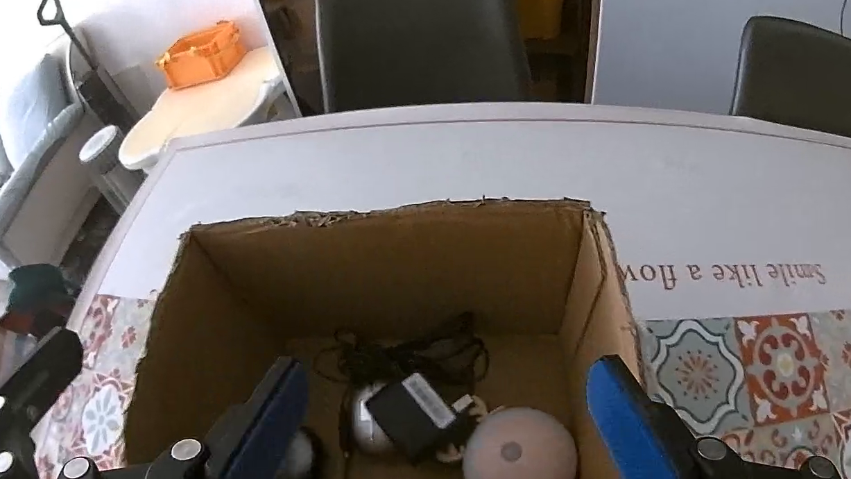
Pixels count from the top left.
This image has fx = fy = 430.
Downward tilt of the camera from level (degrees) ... 51
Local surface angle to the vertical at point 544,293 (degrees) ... 0
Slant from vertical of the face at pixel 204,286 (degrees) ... 0
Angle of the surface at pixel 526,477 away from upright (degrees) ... 82
